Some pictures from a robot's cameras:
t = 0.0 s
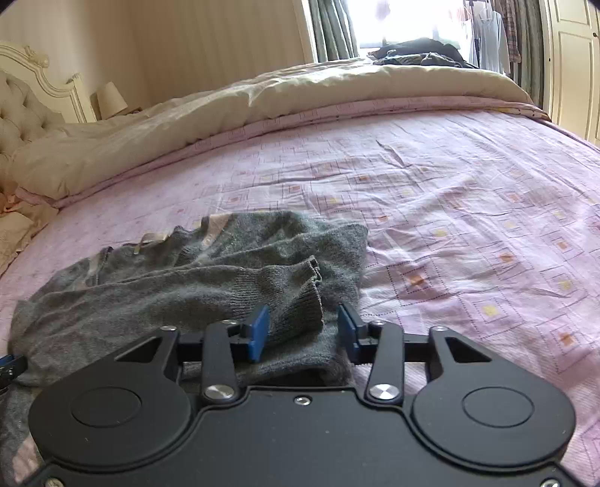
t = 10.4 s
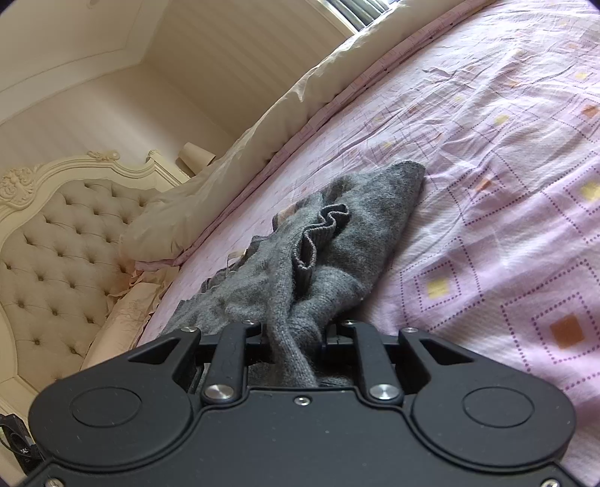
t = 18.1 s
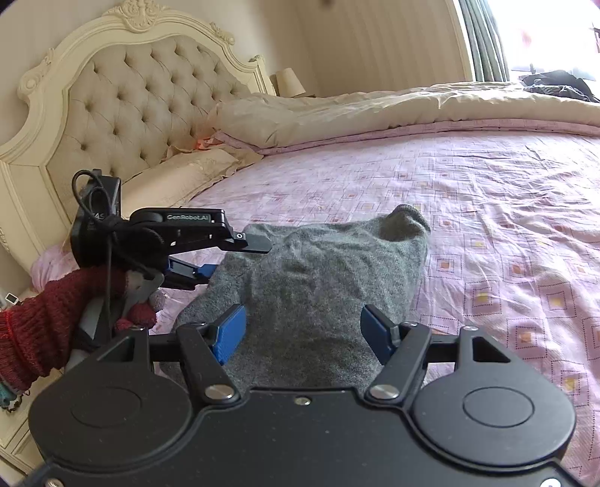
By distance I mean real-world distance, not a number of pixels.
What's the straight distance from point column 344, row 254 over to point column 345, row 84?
roughly 2590 mm

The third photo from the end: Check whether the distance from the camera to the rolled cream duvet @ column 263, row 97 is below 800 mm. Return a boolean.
true

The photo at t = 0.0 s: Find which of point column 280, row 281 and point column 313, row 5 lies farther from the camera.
Looks like point column 313, row 5.

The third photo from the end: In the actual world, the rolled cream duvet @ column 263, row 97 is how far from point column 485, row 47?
That's roughly 1910 mm.

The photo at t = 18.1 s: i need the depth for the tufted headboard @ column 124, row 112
I'd say 903 mm.

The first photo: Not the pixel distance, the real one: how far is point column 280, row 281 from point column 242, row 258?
It's about 50 mm.

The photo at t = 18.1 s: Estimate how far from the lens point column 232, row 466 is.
Approximately 36 mm.

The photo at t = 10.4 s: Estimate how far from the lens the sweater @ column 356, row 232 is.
Approximately 129 mm.

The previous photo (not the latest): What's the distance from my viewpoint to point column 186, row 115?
Roughly 2138 mm from the viewpoint.

